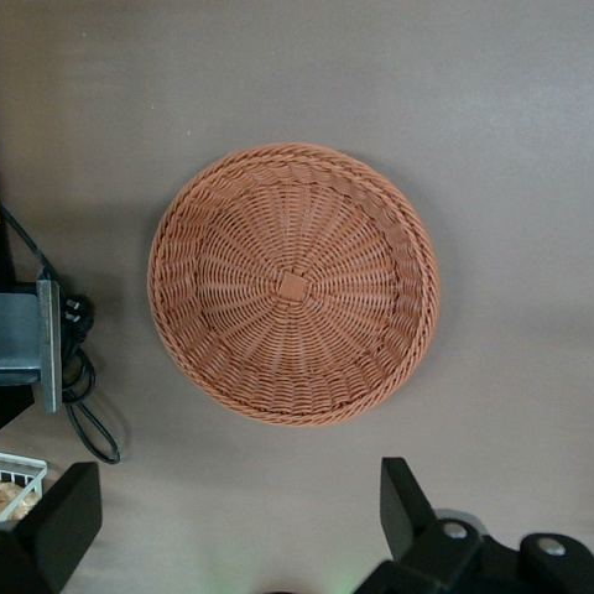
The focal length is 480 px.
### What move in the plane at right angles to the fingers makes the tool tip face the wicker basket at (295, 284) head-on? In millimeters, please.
Right by 3 mm and up by 14 mm.

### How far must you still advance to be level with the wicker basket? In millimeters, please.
360 mm.

